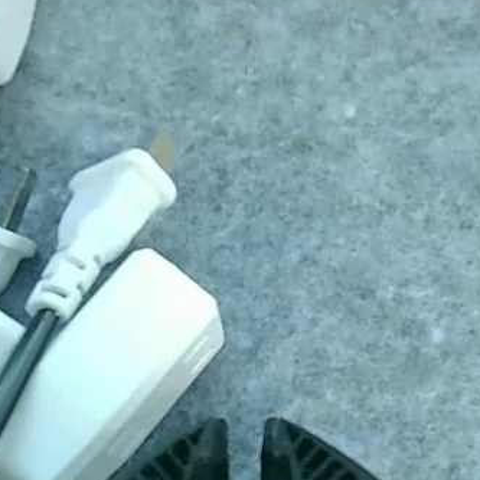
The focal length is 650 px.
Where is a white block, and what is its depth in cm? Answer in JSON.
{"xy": [101, 379], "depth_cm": 11.6}
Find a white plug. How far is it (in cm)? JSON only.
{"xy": [108, 199], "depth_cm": 13.2}
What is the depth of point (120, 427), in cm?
11.5
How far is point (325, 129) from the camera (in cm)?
16.1
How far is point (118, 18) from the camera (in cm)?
16.8
